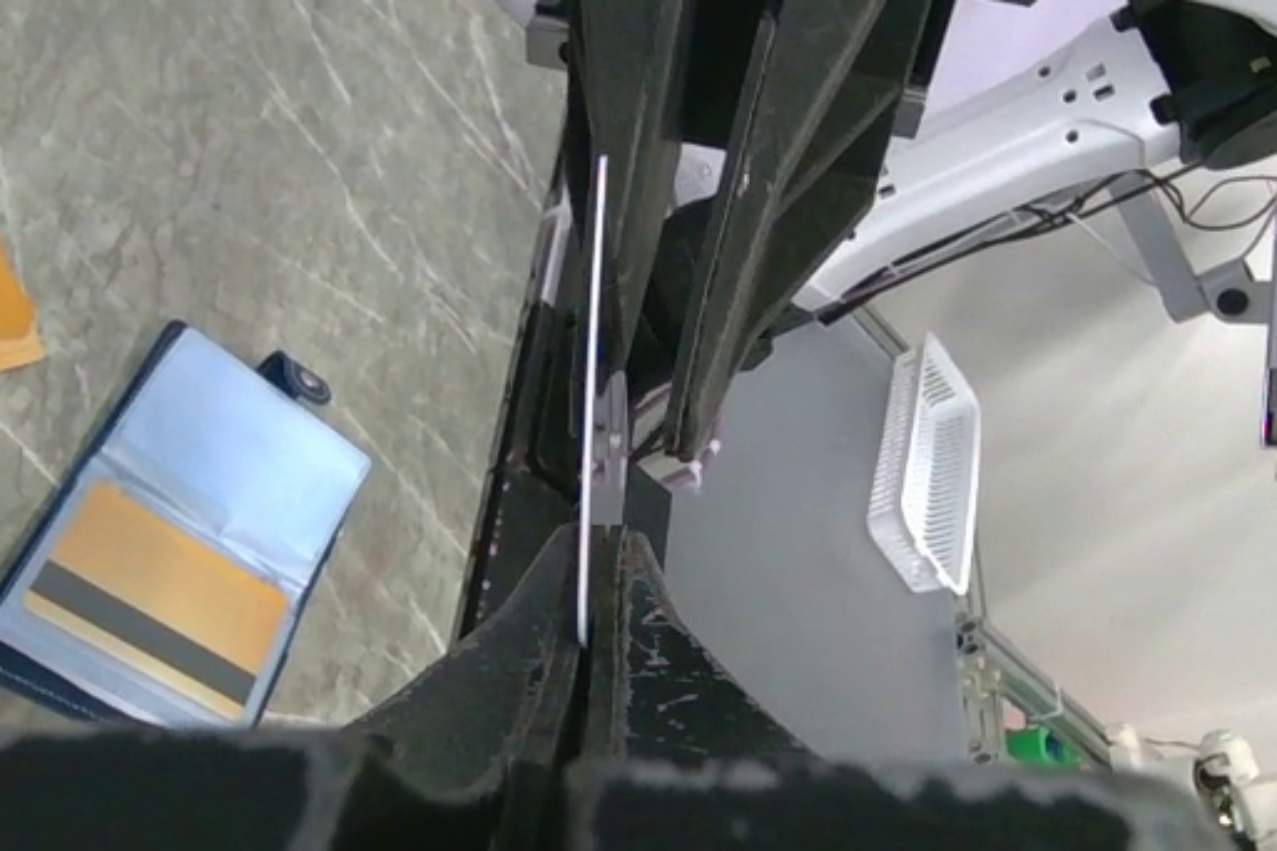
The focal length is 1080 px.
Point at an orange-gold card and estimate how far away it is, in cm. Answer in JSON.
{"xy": [135, 585], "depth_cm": 37.7}
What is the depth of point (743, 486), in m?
0.745
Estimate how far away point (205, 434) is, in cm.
41.8
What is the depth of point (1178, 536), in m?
1.679
